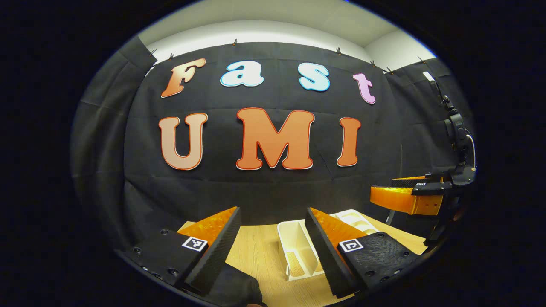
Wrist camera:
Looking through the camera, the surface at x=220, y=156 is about 60.7 cm away.
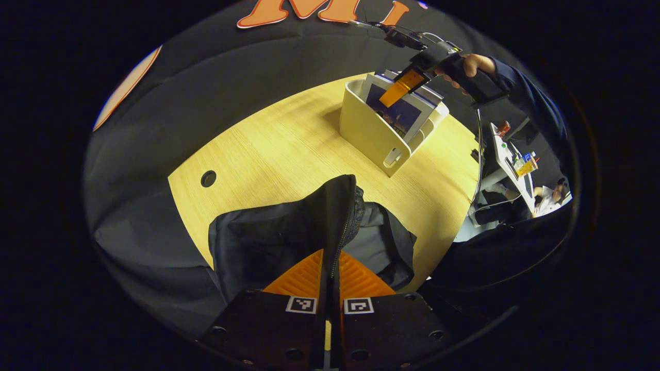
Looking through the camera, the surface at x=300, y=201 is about 36.9 cm away.
